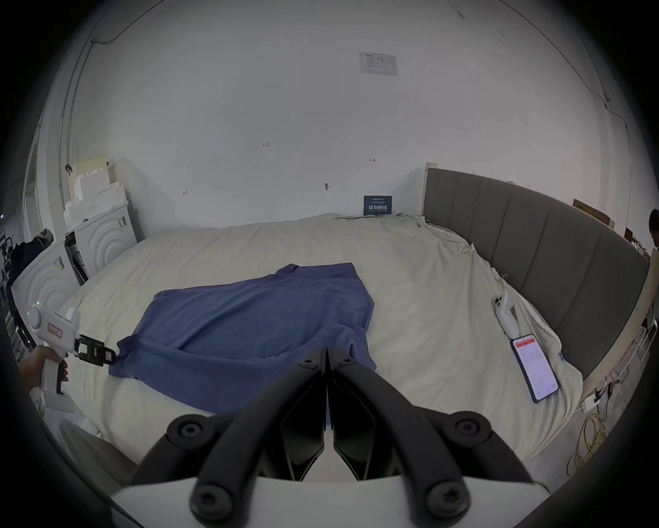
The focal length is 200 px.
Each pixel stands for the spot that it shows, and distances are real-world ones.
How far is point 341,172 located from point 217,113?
2.882ft

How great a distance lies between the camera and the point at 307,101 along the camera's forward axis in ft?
2.750

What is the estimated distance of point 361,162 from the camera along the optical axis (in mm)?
1019

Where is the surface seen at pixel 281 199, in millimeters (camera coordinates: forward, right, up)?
(1113, -292, 393)

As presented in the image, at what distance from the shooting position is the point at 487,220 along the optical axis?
20.05 inches

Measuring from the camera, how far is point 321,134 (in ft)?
3.083

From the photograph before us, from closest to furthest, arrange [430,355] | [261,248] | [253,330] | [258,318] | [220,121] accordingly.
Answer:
[430,355] < [253,330] < [258,318] < [261,248] < [220,121]

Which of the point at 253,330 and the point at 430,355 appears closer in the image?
the point at 430,355

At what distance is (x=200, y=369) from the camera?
289 mm

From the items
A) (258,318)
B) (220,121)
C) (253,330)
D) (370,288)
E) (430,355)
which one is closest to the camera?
(430,355)

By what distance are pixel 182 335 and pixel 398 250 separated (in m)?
0.696

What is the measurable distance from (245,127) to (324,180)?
58.7cm

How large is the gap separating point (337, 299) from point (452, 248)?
486 mm

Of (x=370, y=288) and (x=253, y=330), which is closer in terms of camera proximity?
(x=253, y=330)

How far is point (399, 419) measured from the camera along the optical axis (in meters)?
0.046

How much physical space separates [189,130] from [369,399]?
152.1 cm

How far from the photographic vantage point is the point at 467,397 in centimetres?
22.3

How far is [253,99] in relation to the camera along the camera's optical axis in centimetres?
80.3

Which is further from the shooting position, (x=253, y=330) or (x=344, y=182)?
(x=344, y=182)

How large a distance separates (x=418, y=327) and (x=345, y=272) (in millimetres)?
244

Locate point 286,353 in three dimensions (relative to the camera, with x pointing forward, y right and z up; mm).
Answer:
(329, -79, -164)

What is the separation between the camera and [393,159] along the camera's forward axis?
1007mm

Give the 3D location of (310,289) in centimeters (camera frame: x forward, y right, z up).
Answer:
(48.5, -4.8, -6.4)
